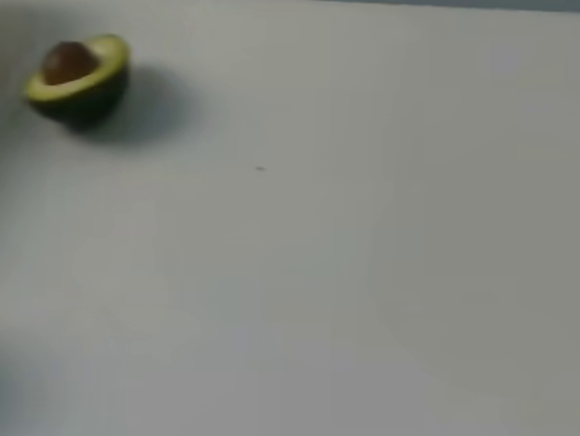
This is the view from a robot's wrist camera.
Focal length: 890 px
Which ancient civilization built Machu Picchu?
The Inca civilization built Machu Picchu.
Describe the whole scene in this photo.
A halved avocado with its brown pit still in place sits near the upper left corner of a plain, pale surface. The rest of the surface is almost empty apart from a tiny dark mark, and a bluish-grey strip runs along part of the top edge. The picture is slightly blurry, and a soft shadow falls to the right of the avocado.
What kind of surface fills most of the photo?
It is a plain, smooth, pale grey or off-white surface.
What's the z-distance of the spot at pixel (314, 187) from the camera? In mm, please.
526
